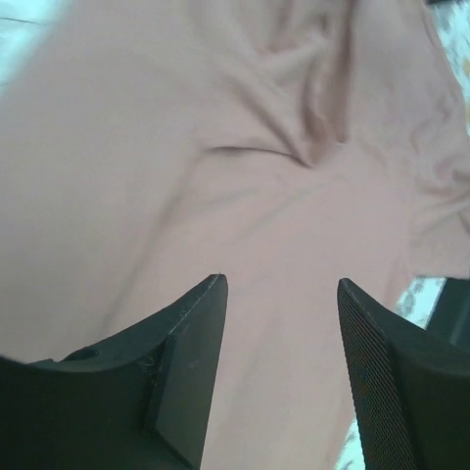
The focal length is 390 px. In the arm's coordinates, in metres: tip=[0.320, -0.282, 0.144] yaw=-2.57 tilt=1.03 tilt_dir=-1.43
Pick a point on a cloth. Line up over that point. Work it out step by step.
Cloth: at (163, 151)
Where the gripper would land: (170, 267)
Error right in the image ≈ -0.007 m
Error up in the image ≈ 0.077 m
Image right, in the arm's axes = (cos(yaw), sin(yaw)) = (cos(-2.57), sin(-2.57)) = (-0.841, -0.541)
Image up, in the arm's axes = (-sin(yaw), cos(yaw)) = (0.541, -0.841)
Move = error right · image right + error up · image up = -0.007 · (-0.841, -0.541) + 0.077 · (0.541, -0.841) = (0.048, -0.061) m
New position = tip + move = (0.320, -0.282) + (0.048, -0.061) = (0.368, -0.343) m
Distance to move = √(0.048² + (-0.061)²) = 0.078 m
Lined up before the move (within 0.02 m)? 0.078 ≥ 0.02, so no
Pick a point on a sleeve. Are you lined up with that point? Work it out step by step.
Sleeve: at (460, 193)
Where the gripper would land: (170, 267)
Error right in the image ≈ 0.332 m
Error up in the image ≈ 0.076 m
Image right, in the arm's axes = (cos(yaw), sin(yaw)) = (cos(-2.57), sin(-2.57)) = (-0.841, -0.541)
Image up, in the arm's axes = (-sin(yaw), cos(yaw)) = (0.541, -0.841)
Move = error right · image right + error up · image up = 0.332 · (-0.841, -0.541) + 0.076 · (0.541, -0.841) = (-0.238, -0.244) m
New position = tip + move = (0.320, -0.282) + (-0.238, -0.244) = (0.082, -0.526) m
Distance to move = √((-0.238)² + (-0.244)²) = 0.341 m
Lined up (within 0.02 m)? 0.341 ≥ 0.02, so no
